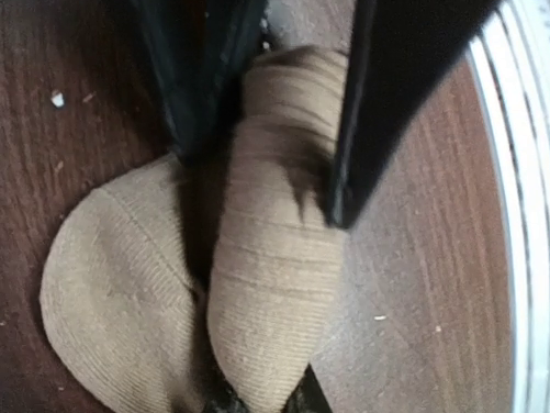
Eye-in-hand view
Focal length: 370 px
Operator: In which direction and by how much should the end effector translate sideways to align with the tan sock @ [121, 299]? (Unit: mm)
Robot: 36 mm to the left
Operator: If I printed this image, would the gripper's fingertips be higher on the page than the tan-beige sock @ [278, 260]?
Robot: no
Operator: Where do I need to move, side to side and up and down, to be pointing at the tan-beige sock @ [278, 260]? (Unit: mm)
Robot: 2 mm to the right, 43 mm up
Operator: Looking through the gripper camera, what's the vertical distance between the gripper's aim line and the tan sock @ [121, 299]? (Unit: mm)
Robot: 26 mm up
